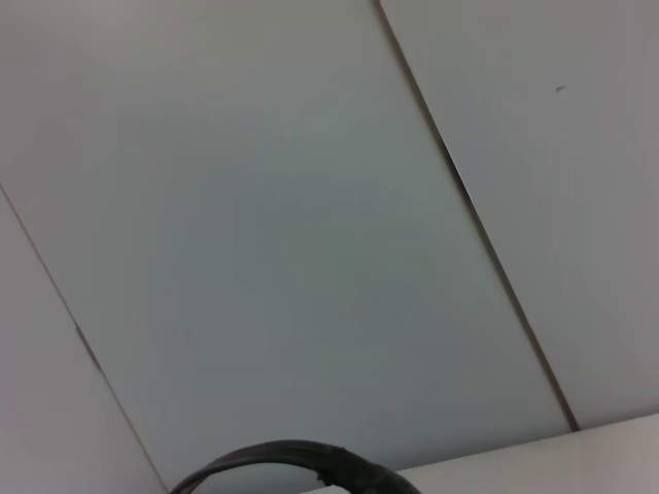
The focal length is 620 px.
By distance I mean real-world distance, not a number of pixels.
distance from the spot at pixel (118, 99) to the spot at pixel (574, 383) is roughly 41.9 cm
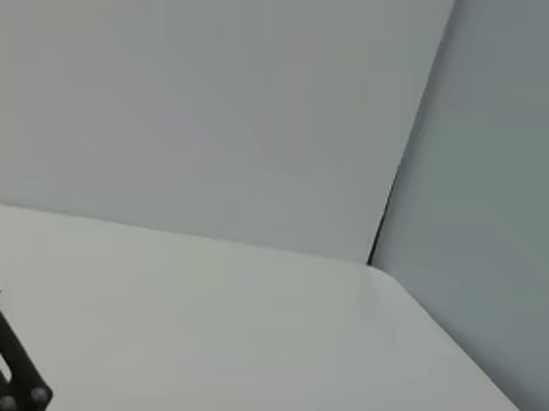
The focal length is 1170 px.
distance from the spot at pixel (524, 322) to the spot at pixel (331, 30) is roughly 26.0 cm
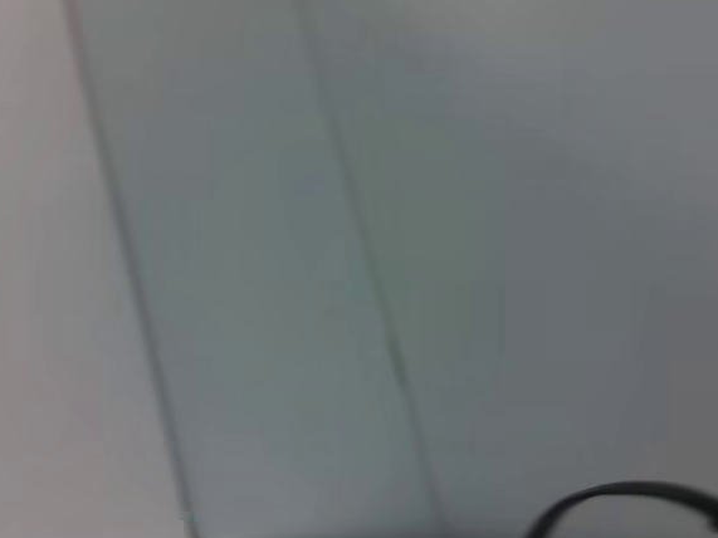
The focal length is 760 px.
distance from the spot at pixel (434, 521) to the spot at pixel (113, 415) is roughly 42.6 cm
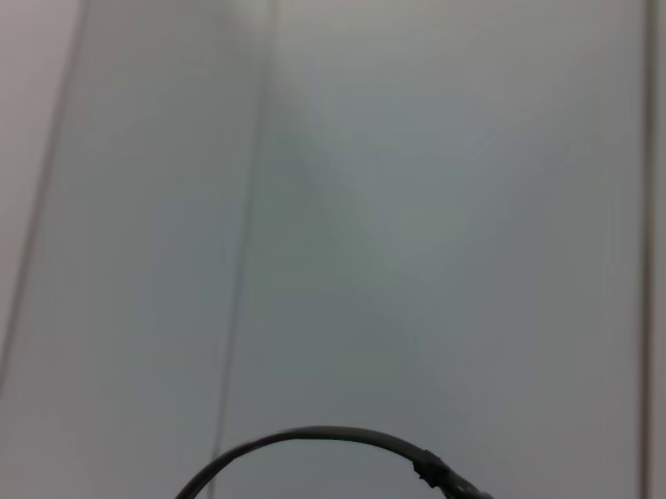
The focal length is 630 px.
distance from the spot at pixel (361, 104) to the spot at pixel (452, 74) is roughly 9.8 cm
